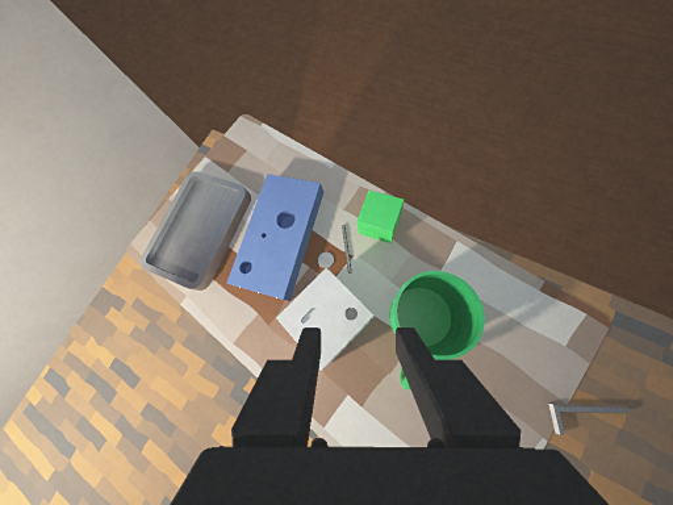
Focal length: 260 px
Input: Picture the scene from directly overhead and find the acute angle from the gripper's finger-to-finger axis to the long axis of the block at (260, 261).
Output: 74°
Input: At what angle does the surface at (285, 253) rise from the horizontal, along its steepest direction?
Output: 0°
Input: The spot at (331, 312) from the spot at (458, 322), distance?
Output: 5in
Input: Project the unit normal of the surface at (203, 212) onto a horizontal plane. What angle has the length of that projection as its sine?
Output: 0°
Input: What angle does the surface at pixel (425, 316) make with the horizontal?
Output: 0°
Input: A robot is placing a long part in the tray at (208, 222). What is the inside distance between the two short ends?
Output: 6in
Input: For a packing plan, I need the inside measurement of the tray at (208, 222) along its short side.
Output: 4in
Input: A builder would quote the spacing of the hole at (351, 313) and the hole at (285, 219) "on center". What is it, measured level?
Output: 6in
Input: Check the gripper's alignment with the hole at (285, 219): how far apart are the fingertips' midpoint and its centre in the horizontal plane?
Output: 7in
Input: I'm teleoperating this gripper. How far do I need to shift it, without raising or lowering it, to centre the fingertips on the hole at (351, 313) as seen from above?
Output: 1in
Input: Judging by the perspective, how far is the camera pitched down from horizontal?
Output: 72°
